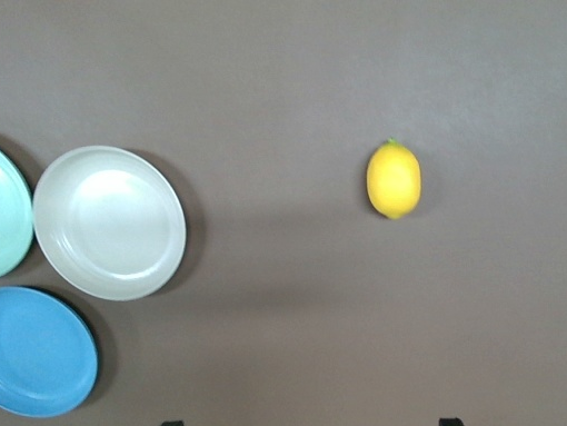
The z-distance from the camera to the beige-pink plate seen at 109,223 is 56.5 cm.
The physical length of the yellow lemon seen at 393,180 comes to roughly 9.3 cm.
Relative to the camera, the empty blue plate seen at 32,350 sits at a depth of 61.2 cm.
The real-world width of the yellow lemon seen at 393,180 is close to 6.5 cm.
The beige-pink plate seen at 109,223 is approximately 19.6 cm in width.
